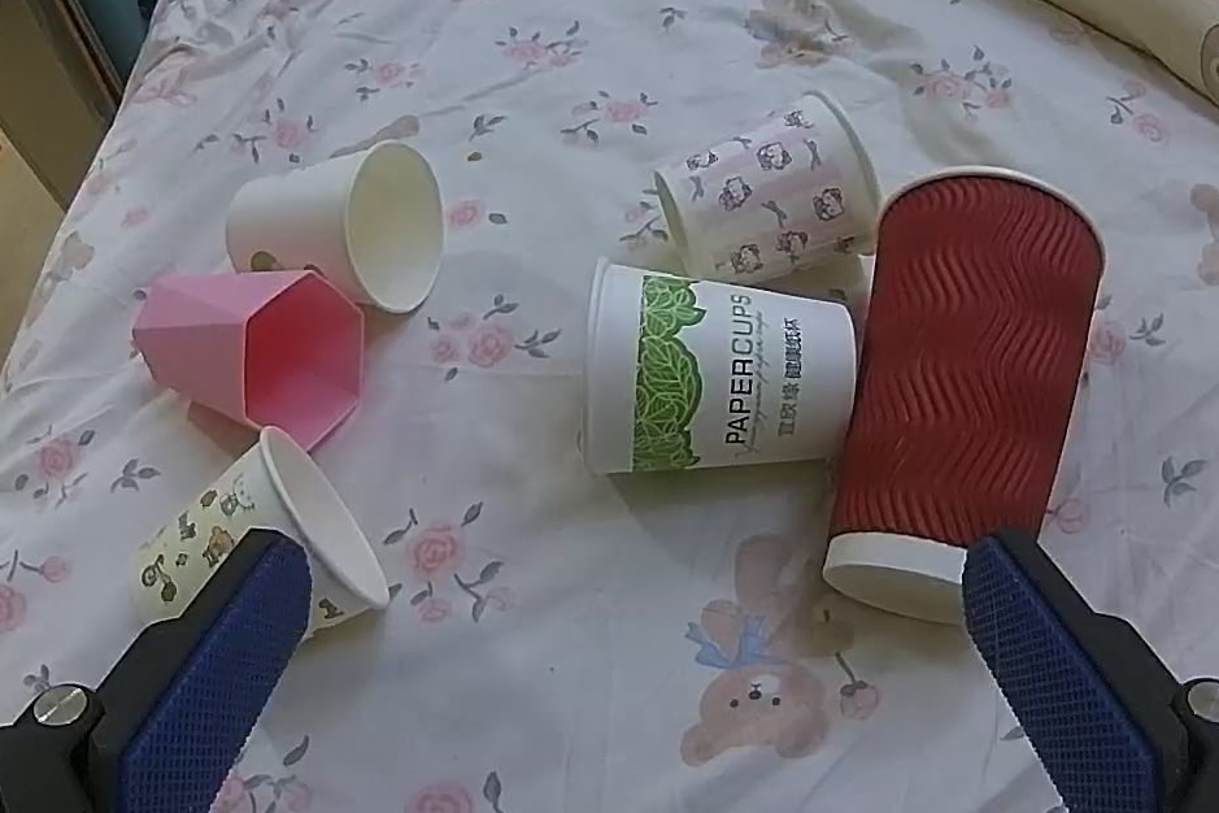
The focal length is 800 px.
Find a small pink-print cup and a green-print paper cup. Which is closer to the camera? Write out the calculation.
Small pink-print cup: pixel (773, 205), depth ≈ 28.2 cm
Green-print paper cup: pixel (714, 387), depth ≈ 23.6 cm
Comparison: 23.6 < 28.2
Closer: green-print paper cup
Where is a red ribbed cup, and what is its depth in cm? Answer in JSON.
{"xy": [967, 381], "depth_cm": 21.9}
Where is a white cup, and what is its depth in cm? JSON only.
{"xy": [344, 225], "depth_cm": 29.0}
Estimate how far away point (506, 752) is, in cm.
21.8
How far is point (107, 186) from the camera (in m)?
0.408
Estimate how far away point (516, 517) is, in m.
0.274
